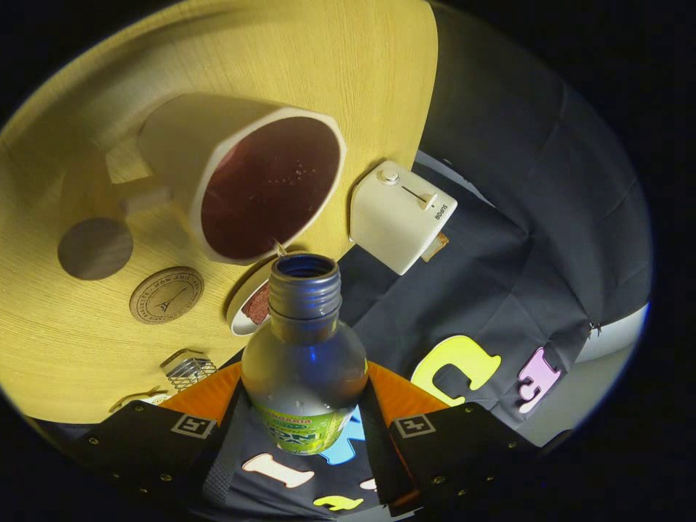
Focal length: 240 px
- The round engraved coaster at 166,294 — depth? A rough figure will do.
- It's roughly 8 in from the lens.
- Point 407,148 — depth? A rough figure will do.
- It's roughly 19 in from the lens.
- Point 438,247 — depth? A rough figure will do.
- It's roughly 18 in from the lens.
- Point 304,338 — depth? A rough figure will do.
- It's roughly 3 in from the lens.
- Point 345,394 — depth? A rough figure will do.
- It's roughly 4 in from the lens.
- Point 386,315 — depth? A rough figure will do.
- It's roughly 27 in from the lens.
